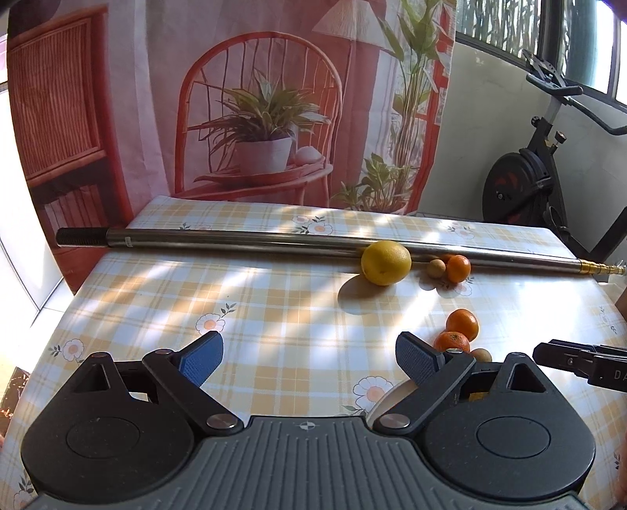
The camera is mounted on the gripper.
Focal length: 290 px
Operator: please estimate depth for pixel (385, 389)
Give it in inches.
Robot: ~9.4 in
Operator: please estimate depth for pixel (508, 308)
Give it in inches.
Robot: ~12.7 in
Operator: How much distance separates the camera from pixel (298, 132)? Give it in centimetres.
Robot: ~63.0 cm
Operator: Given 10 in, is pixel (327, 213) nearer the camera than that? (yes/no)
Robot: no
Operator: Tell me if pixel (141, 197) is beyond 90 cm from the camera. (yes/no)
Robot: no
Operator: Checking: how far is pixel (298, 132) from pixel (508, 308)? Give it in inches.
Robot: ~22.0 in
